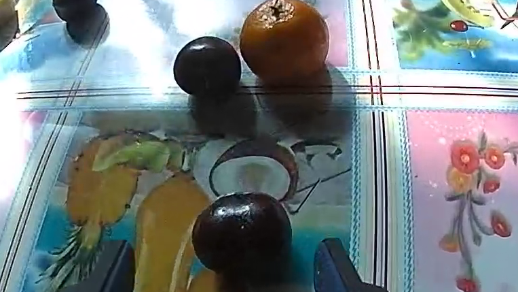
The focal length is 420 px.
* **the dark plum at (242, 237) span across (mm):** 31
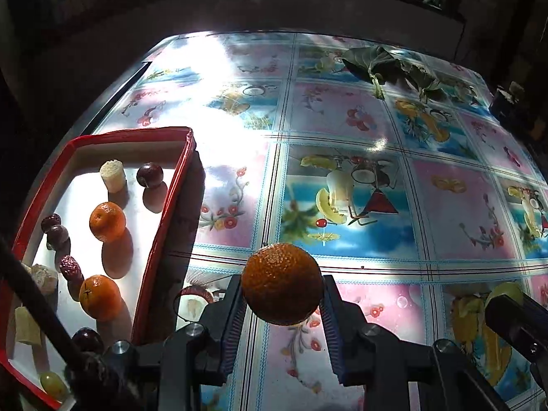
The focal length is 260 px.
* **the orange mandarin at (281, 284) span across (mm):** 36
